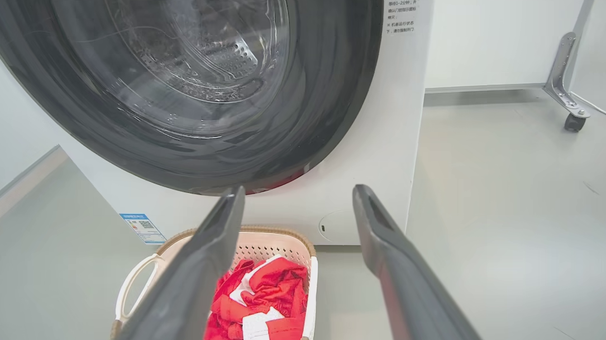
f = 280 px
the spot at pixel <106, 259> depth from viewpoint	694 millimetres
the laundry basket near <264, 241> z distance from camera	480 millimetres
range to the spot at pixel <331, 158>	436 millimetres
